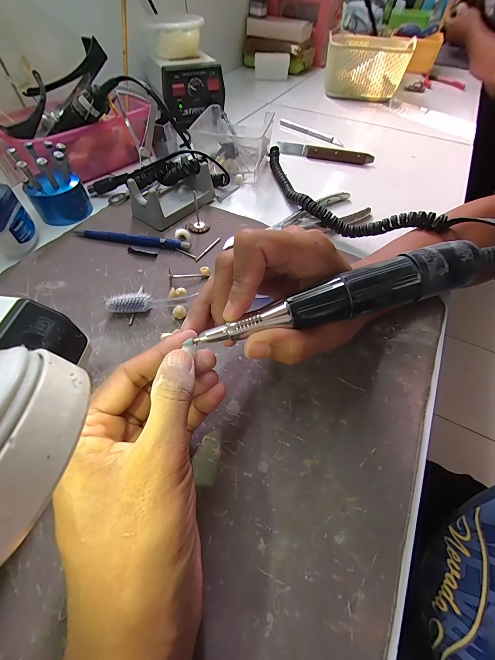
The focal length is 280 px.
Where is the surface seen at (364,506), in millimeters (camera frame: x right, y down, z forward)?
(71, 107, 167)

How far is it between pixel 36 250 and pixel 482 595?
0.51 meters

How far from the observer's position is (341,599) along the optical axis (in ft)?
0.47

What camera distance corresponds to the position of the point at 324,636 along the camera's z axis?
13.5 cm

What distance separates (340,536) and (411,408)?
0.10m

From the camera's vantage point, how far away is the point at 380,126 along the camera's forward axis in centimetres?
53.2

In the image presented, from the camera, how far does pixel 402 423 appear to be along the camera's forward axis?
0.647 ft

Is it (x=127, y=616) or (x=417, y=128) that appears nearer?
(x=127, y=616)

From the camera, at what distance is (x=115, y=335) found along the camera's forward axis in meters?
0.23

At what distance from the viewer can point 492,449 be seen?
94.5 cm

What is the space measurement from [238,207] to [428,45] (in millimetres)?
809

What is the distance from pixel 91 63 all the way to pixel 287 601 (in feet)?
1.95

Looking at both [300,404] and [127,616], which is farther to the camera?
[300,404]

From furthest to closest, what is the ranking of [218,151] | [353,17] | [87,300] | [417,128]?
[353,17] → [417,128] → [218,151] → [87,300]

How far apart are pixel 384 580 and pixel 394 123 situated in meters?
0.70

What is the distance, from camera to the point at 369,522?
0.16 m

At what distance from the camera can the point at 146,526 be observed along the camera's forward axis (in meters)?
0.10

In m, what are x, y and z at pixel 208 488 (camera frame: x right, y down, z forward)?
(-0.024, 0.098, 0.170)

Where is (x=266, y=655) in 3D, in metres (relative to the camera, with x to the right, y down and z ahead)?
(0.009, 0.155, 0.131)

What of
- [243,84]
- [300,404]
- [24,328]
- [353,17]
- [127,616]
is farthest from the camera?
[353,17]

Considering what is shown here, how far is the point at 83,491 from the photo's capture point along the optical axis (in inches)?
4.37

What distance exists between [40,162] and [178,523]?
34.8 centimetres
